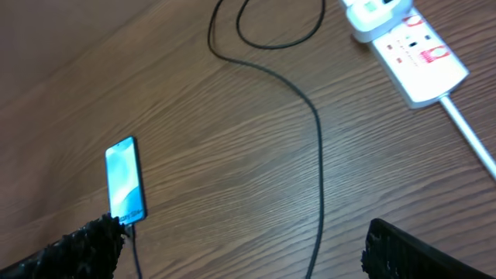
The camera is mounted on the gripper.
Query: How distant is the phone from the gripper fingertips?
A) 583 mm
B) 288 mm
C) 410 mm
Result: C) 410 mm
